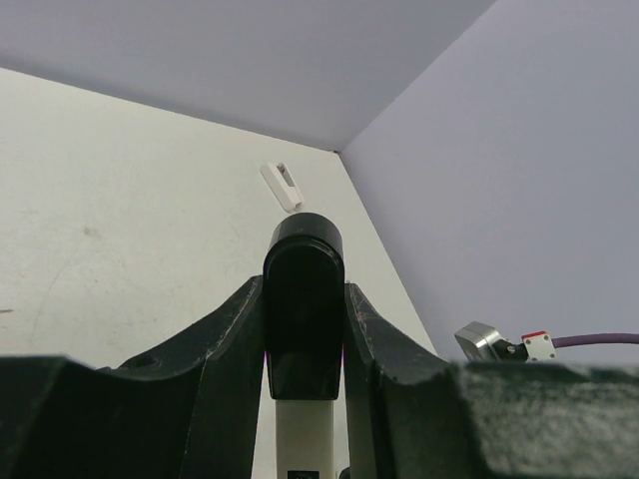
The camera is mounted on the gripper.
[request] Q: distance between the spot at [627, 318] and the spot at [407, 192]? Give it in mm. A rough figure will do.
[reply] 476 millimetres
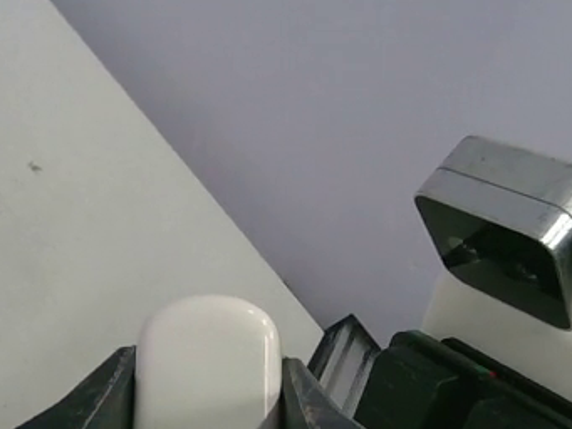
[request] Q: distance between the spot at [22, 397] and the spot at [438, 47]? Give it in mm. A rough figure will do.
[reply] 472 millimetres
